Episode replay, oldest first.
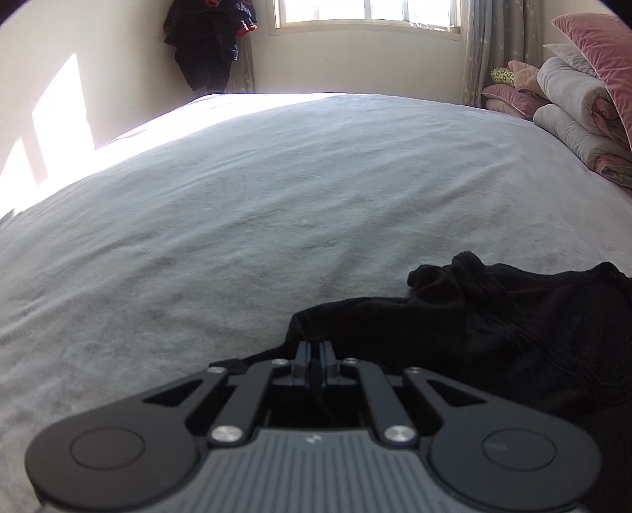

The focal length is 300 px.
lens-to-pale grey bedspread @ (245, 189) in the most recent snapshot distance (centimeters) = 33
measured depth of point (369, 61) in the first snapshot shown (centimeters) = 167
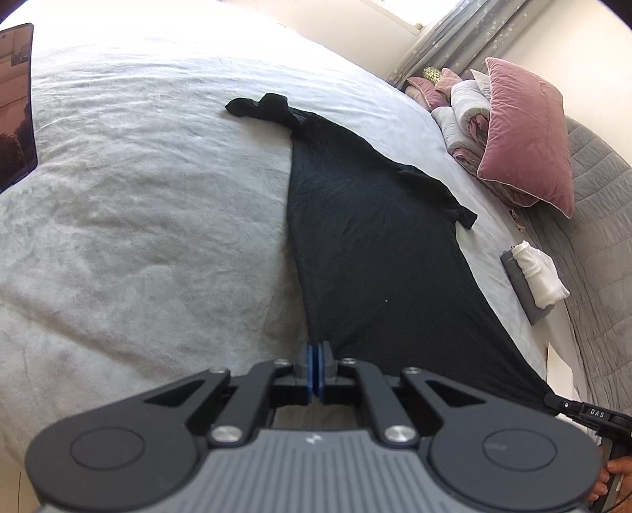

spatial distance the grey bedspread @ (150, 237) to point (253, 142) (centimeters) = 22
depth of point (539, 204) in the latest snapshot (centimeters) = 101
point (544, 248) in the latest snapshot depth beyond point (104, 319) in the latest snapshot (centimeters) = 78
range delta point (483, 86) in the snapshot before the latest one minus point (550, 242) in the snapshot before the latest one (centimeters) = 122
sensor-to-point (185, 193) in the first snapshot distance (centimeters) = 33
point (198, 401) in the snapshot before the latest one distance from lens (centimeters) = 7
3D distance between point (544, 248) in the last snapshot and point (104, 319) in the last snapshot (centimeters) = 135
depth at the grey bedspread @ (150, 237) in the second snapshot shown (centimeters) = 22
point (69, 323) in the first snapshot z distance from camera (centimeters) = 18
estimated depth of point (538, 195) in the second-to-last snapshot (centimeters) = 32
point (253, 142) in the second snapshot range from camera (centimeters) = 36
